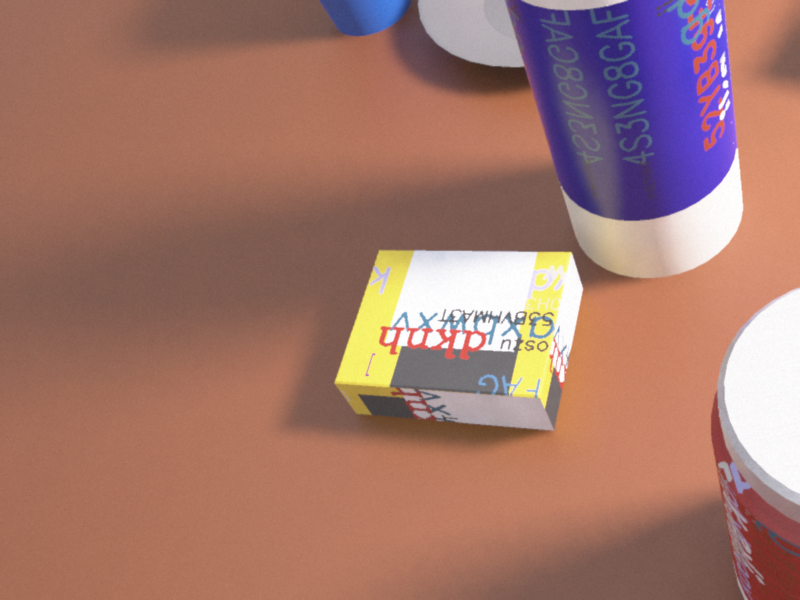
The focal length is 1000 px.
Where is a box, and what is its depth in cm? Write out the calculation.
Pixel: (463, 337)
Endpoints: (355, 323), (571, 342)
Size in the image = √((571 − 355)² + (342 − 323)²) = 217 px
Real size ≈ 9.5 cm
Depth = focal length × real size ÷ size in the image = 1000 × 9.5 ÷ 217 = 43.8 cm
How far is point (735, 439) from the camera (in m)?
0.26
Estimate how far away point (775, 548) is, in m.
0.27
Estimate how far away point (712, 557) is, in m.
0.36
